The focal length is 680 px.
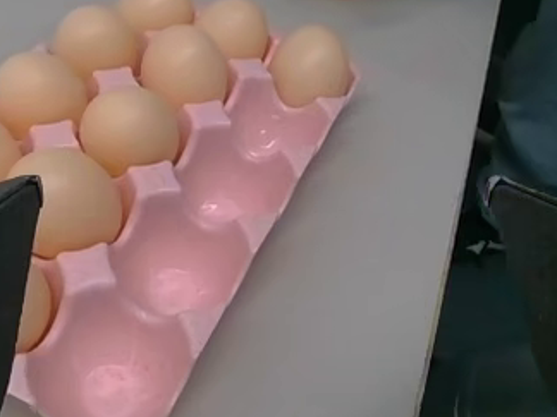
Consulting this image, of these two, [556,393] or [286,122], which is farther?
[286,122]

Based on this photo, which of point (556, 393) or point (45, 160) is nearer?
point (556, 393)

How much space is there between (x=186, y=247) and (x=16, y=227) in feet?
0.52

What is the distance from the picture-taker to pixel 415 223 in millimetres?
291

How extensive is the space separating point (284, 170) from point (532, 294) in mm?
179

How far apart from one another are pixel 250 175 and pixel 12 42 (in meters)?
0.16

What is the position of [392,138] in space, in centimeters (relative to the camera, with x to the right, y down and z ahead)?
(5.4, -3.4, 33.2)

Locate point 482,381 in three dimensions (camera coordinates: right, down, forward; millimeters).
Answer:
(130, 111, 461)

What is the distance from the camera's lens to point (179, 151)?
27.1 centimetres

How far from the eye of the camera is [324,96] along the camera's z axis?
310 mm

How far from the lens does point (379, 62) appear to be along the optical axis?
0.38 m

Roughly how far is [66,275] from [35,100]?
8.0cm

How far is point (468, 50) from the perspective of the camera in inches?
15.72

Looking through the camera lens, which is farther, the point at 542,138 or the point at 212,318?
the point at 542,138

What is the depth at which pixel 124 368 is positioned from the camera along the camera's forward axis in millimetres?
213

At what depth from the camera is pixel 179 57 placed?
0.28 meters

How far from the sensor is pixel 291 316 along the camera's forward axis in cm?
24.7

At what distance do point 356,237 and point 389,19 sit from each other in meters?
0.19

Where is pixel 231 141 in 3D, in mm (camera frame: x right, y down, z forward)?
(-20, -28, 279)

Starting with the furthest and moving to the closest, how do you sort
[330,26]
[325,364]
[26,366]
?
1. [330,26]
2. [325,364]
3. [26,366]

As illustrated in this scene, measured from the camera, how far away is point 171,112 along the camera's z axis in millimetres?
266

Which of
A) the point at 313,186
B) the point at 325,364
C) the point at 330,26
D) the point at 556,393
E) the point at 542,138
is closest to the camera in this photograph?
the point at 556,393

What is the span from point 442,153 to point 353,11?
0.13m
